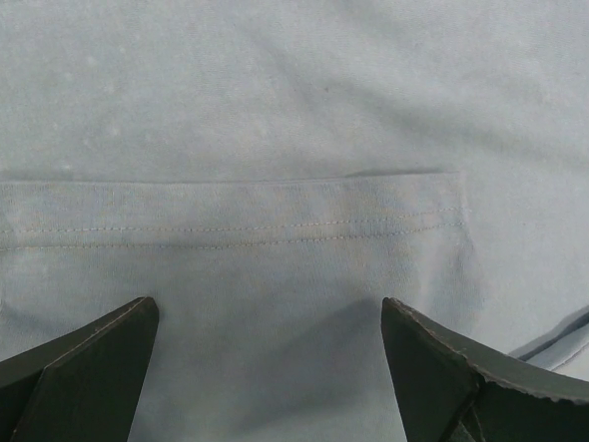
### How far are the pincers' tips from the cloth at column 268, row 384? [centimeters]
~3.6 cm

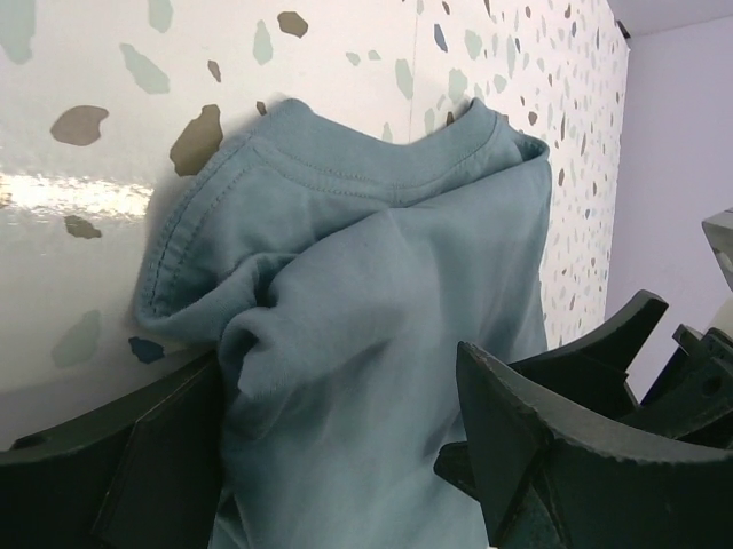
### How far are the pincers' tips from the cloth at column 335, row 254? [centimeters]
~3.3 cm

